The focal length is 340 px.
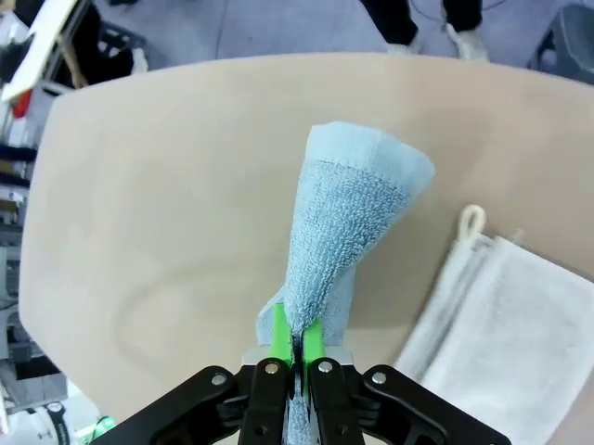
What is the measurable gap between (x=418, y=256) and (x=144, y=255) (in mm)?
357

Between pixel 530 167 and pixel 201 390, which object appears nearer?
pixel 201 390

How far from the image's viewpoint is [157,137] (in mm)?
450

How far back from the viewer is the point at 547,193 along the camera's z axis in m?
0.25

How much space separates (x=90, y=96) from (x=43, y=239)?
0.33m

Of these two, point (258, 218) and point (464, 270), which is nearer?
point (464, 270)

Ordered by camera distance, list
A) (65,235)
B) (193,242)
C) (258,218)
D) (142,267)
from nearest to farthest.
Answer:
(258,218), (193,242), (142,267), (65,235)

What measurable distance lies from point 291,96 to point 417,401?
347mm

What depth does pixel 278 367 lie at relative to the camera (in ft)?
0.34

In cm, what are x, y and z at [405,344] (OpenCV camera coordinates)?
(9.9, 10.7, 28.9)

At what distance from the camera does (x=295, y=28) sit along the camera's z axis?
141.8 cm

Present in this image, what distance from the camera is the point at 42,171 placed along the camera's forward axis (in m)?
0.64

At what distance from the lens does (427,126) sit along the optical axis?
298 millimetres

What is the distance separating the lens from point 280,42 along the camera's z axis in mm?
1444

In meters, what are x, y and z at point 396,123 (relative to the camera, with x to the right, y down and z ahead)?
(0.097, -0.104, 0.311)

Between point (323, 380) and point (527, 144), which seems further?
point (527, 144)

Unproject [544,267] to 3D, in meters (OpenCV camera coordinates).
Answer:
(0.205, 0.032, 0.227)

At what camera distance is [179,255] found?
16.08 inches

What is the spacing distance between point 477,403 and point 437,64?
325mm

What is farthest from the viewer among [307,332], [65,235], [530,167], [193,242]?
[65,235]

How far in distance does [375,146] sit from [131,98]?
0.52 m

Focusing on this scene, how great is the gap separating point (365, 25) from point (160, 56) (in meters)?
1.32

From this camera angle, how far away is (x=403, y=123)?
308mm
